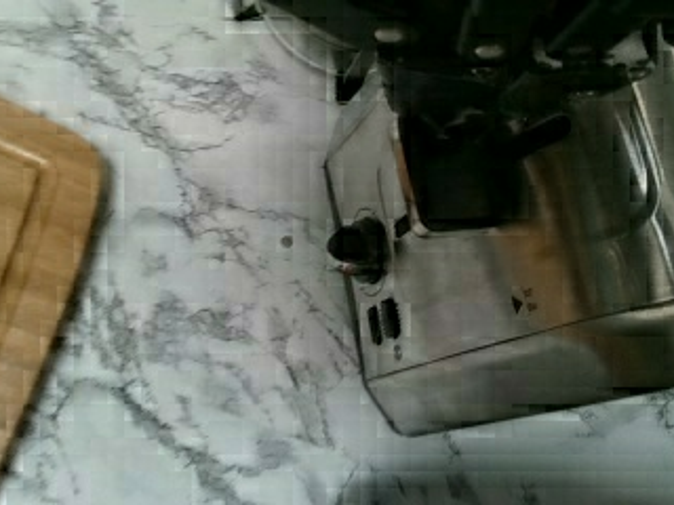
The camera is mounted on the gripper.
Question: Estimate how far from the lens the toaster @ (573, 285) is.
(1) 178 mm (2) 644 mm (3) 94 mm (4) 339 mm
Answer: 1

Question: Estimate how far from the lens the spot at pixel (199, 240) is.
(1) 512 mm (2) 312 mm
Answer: 2

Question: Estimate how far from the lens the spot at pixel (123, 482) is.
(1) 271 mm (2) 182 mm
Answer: 1

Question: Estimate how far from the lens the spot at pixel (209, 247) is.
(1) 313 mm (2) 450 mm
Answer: 1

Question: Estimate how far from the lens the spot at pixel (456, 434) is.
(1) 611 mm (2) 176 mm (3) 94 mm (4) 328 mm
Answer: 4

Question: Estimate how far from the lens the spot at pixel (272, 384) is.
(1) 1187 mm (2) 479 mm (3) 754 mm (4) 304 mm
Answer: 4

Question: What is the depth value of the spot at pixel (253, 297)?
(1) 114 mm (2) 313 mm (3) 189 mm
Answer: 2

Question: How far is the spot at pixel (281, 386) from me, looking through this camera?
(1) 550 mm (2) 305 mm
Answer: 2

